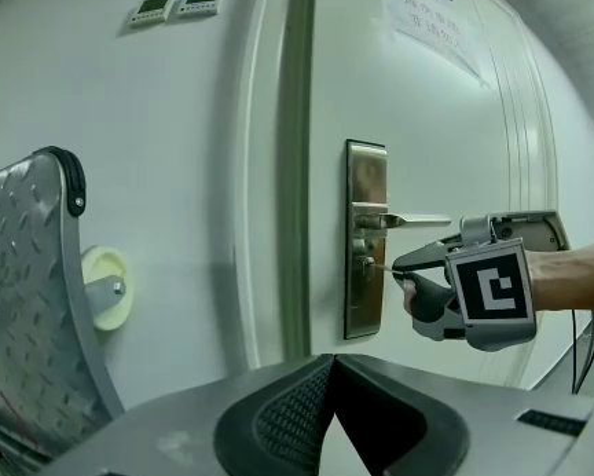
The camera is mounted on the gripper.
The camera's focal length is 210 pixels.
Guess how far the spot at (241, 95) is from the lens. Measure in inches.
~11.8 inches.
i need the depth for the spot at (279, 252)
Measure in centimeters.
~32.5 centimeters.
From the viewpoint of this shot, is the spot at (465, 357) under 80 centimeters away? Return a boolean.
True
